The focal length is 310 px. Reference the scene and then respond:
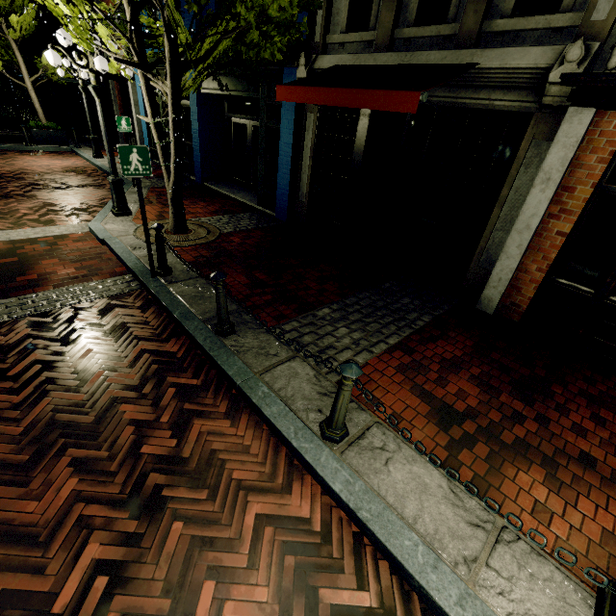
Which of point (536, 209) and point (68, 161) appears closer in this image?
point (536, 209)

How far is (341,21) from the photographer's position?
639 cm

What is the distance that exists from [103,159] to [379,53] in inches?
517

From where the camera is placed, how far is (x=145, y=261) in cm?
564

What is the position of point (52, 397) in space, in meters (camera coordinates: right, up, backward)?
(-2.59, -0.91, -3.12)

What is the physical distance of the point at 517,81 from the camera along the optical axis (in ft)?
14.5

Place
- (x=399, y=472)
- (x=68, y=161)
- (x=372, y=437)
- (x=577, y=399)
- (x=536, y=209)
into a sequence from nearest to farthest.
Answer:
(x=399, y=472) < (x=372, y=437) < (x=577, y=399) < (x=536, y=209) < (x=68, y=161)

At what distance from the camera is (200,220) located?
7941mm

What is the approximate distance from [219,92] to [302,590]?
38.2 feet

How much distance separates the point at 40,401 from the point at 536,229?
6.75m

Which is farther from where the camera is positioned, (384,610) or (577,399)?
(577,399)

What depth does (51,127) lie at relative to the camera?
14656mm

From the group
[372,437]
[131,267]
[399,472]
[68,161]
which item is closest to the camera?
[399,472]

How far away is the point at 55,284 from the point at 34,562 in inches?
163

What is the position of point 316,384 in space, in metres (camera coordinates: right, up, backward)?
(0.09, -0.87, -3.50)

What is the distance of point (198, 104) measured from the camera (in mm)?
10344

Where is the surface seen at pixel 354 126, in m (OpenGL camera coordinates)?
(1.02, 3.95, -6.71)

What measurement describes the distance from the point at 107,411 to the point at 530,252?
616cm

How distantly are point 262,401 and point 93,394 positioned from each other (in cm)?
177

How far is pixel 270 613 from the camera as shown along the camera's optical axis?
1961 mm

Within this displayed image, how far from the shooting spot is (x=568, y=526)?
2510 millimetres

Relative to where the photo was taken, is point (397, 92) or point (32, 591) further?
point (397, 92)

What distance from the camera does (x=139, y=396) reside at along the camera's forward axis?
10.7 ft
